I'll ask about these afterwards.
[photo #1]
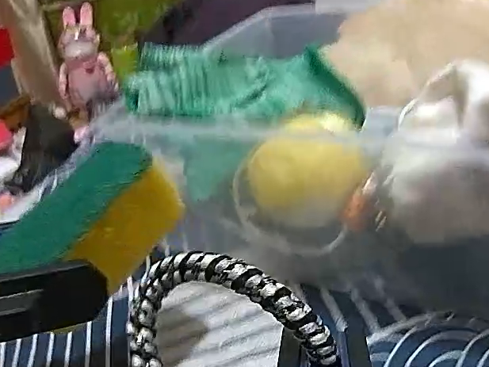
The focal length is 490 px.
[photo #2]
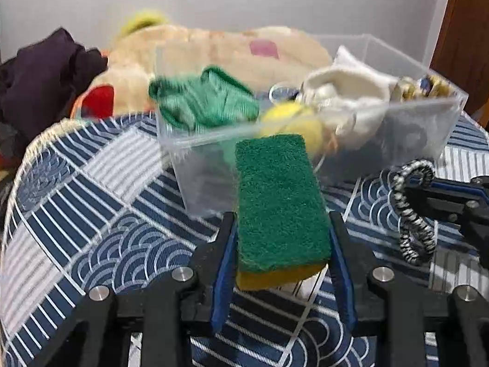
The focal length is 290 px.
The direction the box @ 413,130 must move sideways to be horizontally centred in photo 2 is left.
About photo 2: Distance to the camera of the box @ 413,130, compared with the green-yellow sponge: farther.
